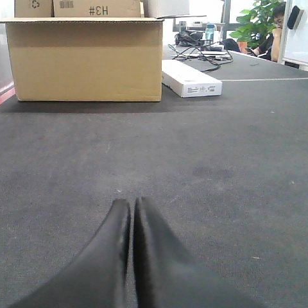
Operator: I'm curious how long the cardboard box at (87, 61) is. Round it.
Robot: 44 cm.
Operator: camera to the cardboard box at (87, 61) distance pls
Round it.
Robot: 94 cm.
